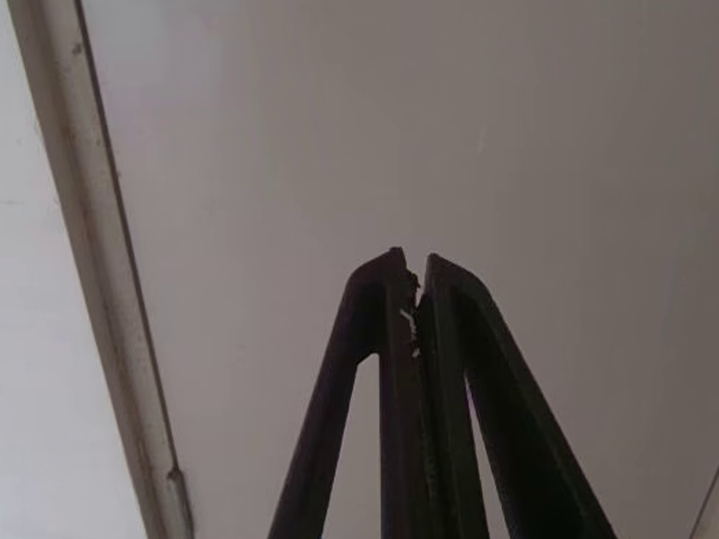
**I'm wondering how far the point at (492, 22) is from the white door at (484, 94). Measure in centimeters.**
4.8

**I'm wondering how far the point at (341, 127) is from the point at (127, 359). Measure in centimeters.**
29.4

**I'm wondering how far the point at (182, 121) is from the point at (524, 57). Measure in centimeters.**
23.2

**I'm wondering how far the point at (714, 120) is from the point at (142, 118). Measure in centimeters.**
38.3

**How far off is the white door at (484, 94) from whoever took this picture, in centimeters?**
59.5

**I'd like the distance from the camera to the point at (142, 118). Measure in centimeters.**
62.1

